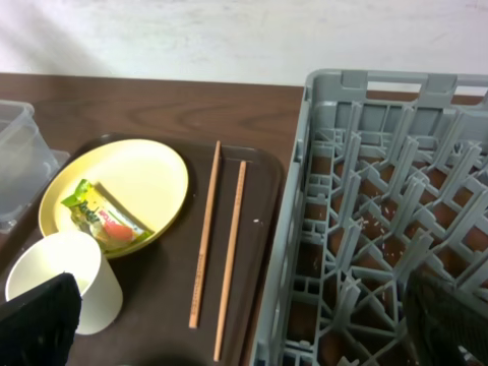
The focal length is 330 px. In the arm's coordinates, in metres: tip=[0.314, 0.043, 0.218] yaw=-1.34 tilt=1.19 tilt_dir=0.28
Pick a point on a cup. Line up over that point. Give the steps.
Cup: at (67, 252)
Going straight down, the gripper lands: below the picture
Error right in the picture ≈ -0.169 m
Error up in the picture ≈ 0.115 m
Picture right, in the arm's axes = (cos(yaw), sin(yaw)) = (cos(-1.34), sin(-1.34)) = (0.229, -0.973)
Picture up, in the arm's axes = (-sin(yaw), cos(yaw)) = (0.973, 0.229)
Move = error right * picture right + error up * picture up = -0.169 * (0.229, -0.973) + 0.115 * (0.973, 0.229) = (0.073, 0.191) m
New position = tip + move = (0.314, 0.043) + (0.073, 0.191) = (0.387, 0.234) m
Distance to move = sqrt(0.073^2 + 0.191^2) = 0.204 m
Lined up already (within 0.02 m)? 0.204 >= 0.02, so no
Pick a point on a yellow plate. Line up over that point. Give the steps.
Yellow plate: at (137, 168)
Going straight down, the gripper lands: below the picture
Error right in the picture ≈ -0.161 m
Error up in the picture ≈ 0.282 m
Picture right, in the arm's axes = (cos(yaw), sin(yaw)) = (cos(-1.34), sin(-1.34)) = (0.229, -0.973)
Picture up, in the arm's axes = (-sin(yaw), cos(yaw)) = (0.973, 0.229)
Move = error right * picture right + error up * picture up = -0.161 * (0.229, -0.973) + 0.282 * (0.973, 0.229) = (0.238, 0.221) m
New position = tip + move = (0.314, 0.043) + (0.238, 0.221) = (0.552, 0.264) m
Distance to move = sqrt(0.238^2 + 0.221^2) = 0.325 m
Lined up already (within 0.02 m)? 0.325 >= 0.02, so no
